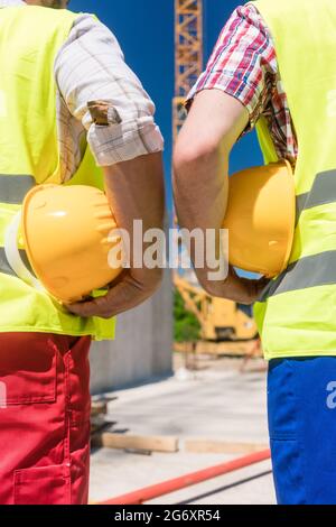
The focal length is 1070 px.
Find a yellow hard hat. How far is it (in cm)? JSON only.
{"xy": [70, 239], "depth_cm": 218.9}
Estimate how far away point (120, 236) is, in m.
2.213
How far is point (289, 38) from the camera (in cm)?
218.4
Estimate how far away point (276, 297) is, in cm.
217.7
